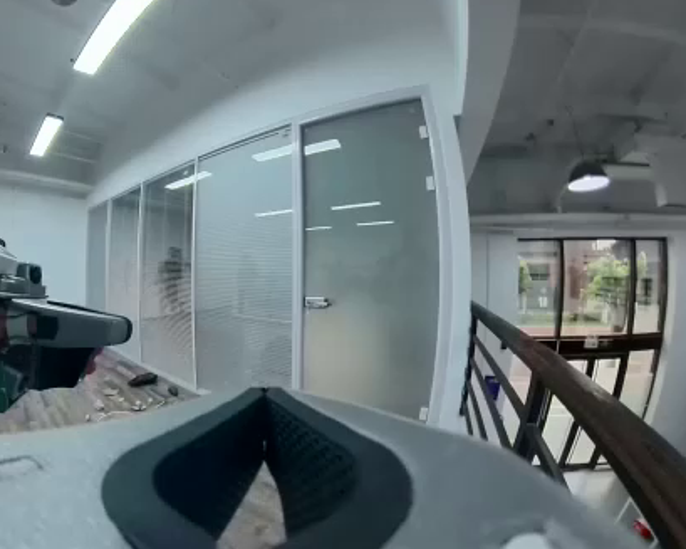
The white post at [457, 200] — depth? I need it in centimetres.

139.7 cm.

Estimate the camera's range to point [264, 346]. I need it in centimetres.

182.9 cm.

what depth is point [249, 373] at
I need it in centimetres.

187.8 cm.

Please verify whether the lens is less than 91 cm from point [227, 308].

No.

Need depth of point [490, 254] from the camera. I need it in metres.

4.224 m.

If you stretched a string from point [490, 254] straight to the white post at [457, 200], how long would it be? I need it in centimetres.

337.6 cm.

